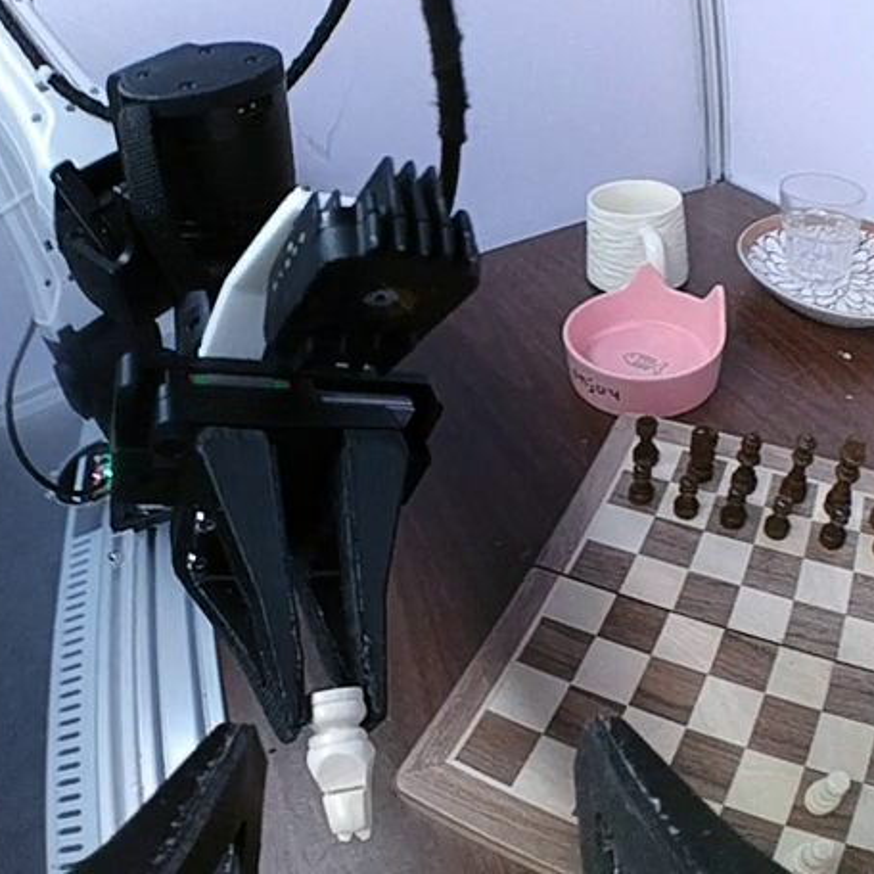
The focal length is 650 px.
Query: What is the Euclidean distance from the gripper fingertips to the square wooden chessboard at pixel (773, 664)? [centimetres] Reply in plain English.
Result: I'd put it at 25.8 centimetres.
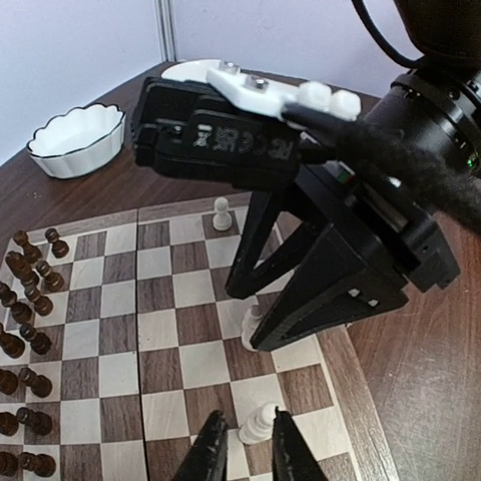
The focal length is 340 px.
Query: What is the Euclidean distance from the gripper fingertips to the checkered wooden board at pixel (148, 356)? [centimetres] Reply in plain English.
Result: I'd put it at 13.8 centimetres.
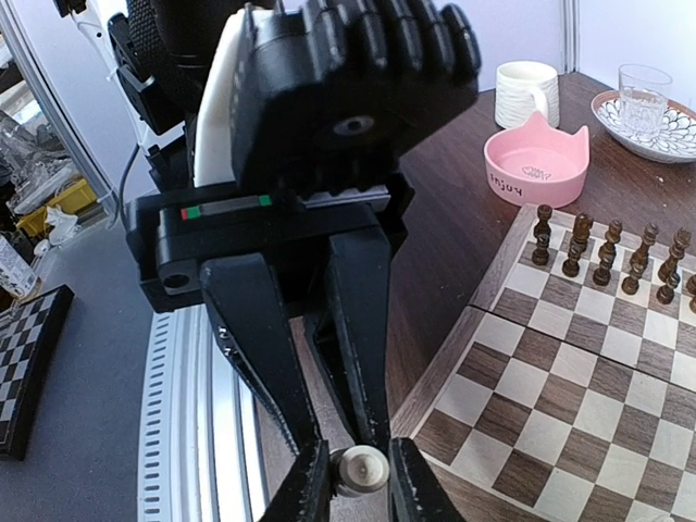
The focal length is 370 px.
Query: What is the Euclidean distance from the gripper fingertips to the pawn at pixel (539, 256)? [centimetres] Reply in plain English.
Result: I'd put it at 25.6 centimetres.
